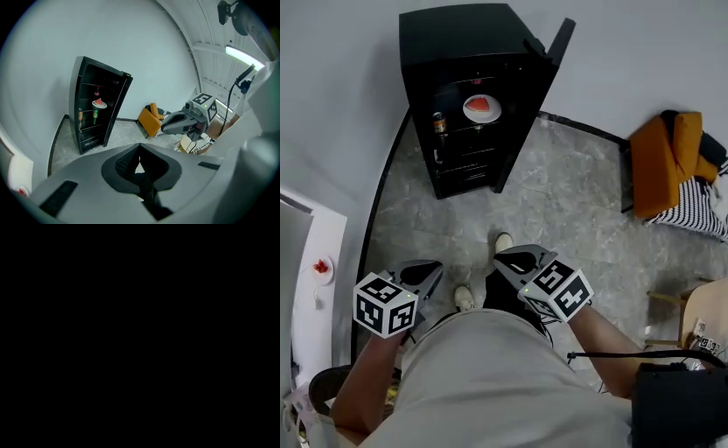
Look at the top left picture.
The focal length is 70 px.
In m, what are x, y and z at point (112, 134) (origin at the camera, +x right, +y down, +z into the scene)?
(-0.487, 0.424, 1.137)

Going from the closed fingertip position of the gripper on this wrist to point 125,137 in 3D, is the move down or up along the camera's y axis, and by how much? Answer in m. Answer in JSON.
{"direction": "down", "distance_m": 0.445}

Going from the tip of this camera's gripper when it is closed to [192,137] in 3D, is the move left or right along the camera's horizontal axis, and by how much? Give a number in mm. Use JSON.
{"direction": "right", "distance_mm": 173}

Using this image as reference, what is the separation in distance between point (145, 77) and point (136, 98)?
1.467 ft

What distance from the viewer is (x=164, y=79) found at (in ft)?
4.581

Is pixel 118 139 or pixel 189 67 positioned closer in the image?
pixel 118 139

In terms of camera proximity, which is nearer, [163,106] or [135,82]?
[135,82]

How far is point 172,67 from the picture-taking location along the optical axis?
127.3cm

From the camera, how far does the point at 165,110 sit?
2058mm

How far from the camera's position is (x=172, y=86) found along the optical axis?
163.3 centimetres

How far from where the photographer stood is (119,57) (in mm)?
770

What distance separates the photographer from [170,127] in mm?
169

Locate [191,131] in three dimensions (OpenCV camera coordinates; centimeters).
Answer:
(16.8, 6.3, 17.5)

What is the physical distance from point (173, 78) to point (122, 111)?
1.514 metres

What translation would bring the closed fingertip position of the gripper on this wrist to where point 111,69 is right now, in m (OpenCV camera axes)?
(-0.199, -0.350, 0.280)

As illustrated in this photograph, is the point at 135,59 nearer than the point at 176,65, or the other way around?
the point at 135,59

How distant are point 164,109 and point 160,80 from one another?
0.964 m

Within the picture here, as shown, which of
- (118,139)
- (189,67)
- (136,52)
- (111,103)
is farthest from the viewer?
(189,67)

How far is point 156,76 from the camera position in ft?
4.121

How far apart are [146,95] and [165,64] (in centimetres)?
79.8

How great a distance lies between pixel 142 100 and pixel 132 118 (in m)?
0.533

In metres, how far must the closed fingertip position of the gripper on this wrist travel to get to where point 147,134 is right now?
1.601

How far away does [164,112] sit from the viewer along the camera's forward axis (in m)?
2.039

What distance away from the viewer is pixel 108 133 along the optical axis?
782mm

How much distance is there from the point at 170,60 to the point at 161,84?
57.6 centimetres

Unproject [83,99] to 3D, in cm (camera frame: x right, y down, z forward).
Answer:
(-56.5, -13.1, 54.1)

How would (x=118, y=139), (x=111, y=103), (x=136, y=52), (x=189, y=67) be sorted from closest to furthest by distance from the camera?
1. (x=111, y=103)
2. (x=136, y=52)
3. (x=118, y=139)
4. (x=189, y=67)
